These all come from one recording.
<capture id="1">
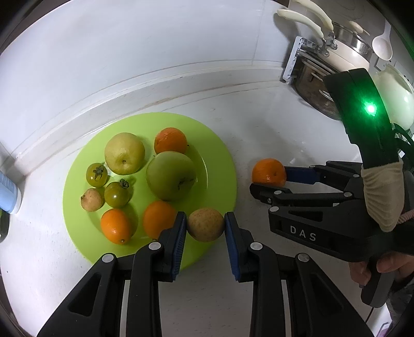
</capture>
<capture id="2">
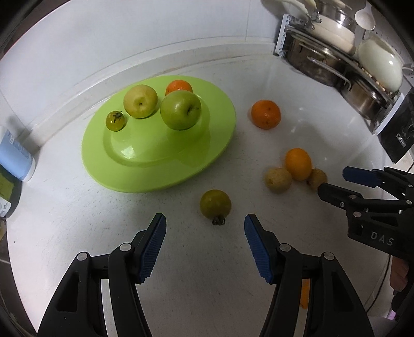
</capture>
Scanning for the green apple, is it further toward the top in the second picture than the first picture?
Yes
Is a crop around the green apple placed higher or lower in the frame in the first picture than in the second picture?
Lower
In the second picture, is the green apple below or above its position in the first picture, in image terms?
Above
